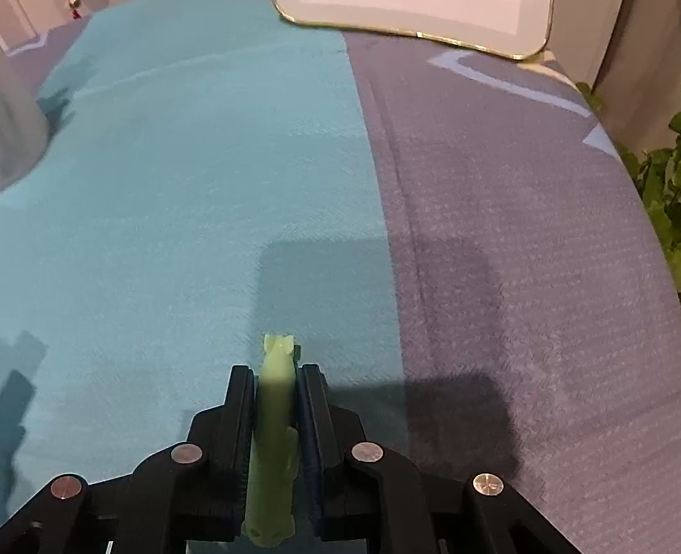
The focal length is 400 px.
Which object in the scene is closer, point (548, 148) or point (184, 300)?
point (184, 300)

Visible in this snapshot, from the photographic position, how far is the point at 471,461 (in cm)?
11.8

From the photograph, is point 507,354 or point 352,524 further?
point 507,354

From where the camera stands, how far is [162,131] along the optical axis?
0.194 m

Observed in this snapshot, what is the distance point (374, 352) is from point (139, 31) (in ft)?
1.066

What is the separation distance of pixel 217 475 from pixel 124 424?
0.074m

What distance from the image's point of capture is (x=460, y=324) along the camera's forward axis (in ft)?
0.462

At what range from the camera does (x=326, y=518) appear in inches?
2.64

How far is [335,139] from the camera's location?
0.185m

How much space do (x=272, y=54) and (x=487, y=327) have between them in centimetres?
20.6

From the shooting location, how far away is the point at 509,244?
0.514ft

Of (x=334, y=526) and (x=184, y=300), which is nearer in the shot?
(x=334, y=526)

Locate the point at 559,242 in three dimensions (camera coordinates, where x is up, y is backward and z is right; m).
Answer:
(0.015, -0.157, 0.098)

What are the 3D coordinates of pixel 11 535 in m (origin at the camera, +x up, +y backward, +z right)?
(-0.047, -0.040, -0.055)

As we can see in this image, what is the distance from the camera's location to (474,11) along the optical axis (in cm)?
20.6

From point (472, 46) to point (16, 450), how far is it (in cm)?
33.7

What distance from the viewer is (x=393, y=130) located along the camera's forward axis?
188 mm
